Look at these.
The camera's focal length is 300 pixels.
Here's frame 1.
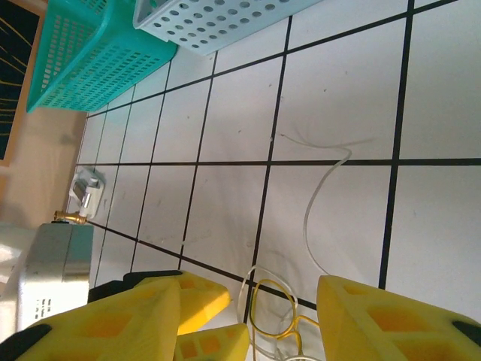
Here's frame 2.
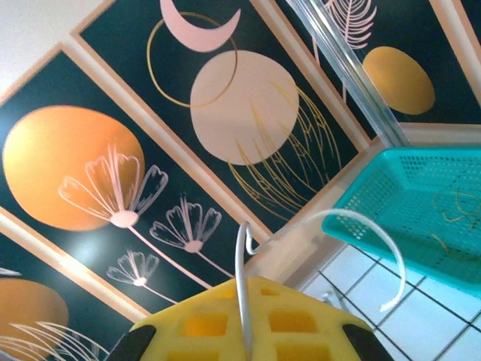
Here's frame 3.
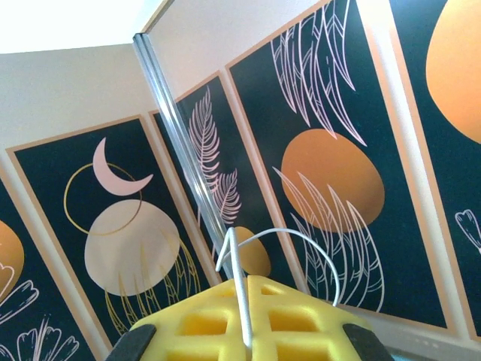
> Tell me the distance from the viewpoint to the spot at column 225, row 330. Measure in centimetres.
About 6.5 cm
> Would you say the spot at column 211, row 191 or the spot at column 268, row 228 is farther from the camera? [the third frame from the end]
The spot at column 211, row 191
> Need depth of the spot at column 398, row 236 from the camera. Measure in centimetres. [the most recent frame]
About 54.1 cm
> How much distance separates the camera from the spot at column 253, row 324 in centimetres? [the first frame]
About 23.2 cm
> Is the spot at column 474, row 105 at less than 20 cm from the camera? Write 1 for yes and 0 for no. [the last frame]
0
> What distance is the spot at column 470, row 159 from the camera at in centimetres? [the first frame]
About 15.6 cm
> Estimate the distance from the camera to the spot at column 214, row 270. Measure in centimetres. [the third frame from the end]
About 27.4 cm
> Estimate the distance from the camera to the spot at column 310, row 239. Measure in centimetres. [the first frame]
About 21.3 cm
